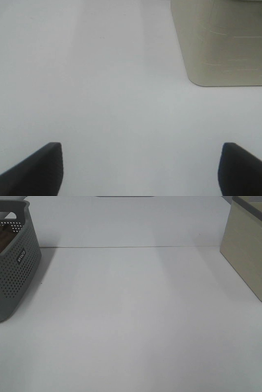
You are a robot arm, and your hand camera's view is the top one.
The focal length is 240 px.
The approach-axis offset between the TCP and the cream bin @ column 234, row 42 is 12 in.
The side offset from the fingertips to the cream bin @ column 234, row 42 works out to 6 in to the right.
